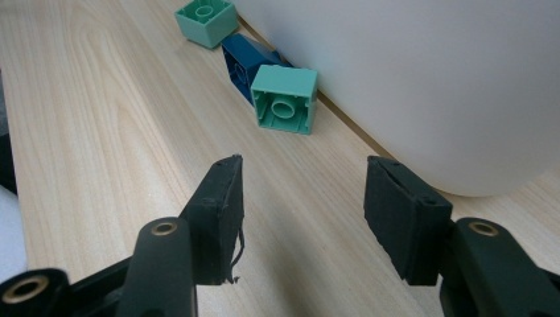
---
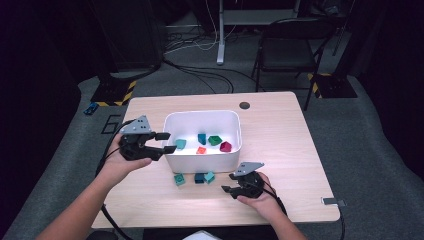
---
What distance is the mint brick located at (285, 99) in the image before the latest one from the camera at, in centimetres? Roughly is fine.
roughly 15 cm
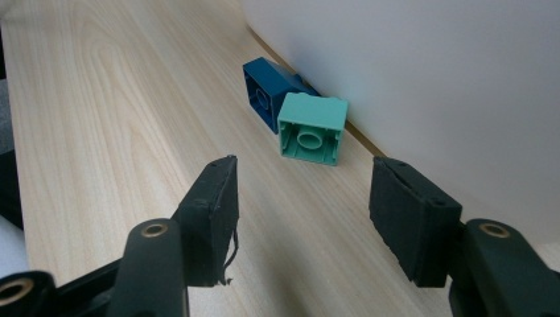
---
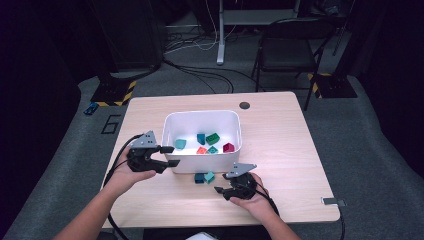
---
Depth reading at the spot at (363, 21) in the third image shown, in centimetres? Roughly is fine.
roughly 11 cm
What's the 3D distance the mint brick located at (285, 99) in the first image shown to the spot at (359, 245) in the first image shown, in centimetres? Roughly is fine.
roughly 8 cm
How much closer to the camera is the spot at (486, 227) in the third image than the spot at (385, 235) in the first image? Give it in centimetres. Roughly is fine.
2 cm
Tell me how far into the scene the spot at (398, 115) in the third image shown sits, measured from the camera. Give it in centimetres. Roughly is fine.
roughly 12 cm
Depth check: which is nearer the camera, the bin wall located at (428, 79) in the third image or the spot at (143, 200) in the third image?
the bin wall located at (428, 79) in the third image
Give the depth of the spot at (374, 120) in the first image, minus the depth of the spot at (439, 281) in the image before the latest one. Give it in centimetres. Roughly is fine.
7 cm
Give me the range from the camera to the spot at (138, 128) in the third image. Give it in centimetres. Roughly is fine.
roughly 18 cm
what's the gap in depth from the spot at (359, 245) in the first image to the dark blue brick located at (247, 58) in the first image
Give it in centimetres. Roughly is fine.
roughly 3 cm
